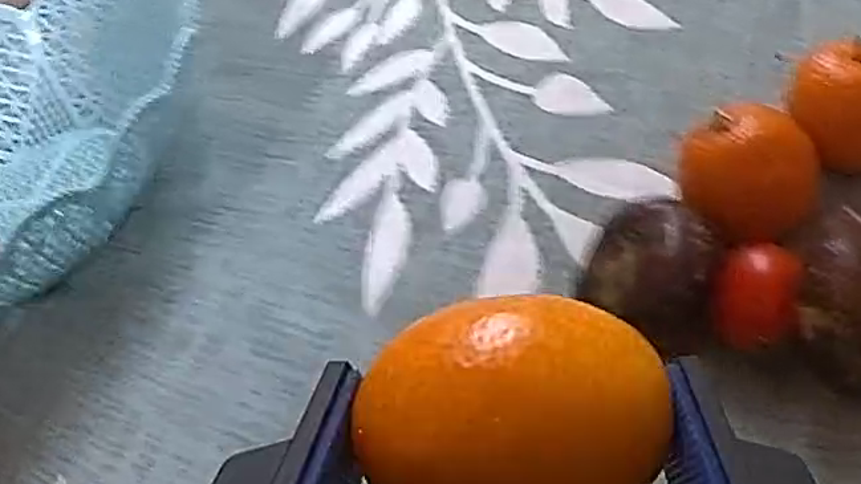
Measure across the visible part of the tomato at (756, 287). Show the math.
Actual size: about 2.5 cm
Edges: (747, 349), (763, 244)
Apparent size = sqrt((763 - 747)^2 + (349 - 244)^2) = 106 px
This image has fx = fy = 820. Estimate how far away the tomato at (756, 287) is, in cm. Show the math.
Depth = focal length * actual size / apparent size = 820 * 2.5 / 106 = 19.3 cm
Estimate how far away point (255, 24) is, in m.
0.371
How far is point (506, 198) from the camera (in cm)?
25.7
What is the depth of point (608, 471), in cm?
9.9
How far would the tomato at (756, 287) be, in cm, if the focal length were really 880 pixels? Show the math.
Depth = focal length * actual size / apparent size = 880 * 2.5 / 106 = 20.8 cm
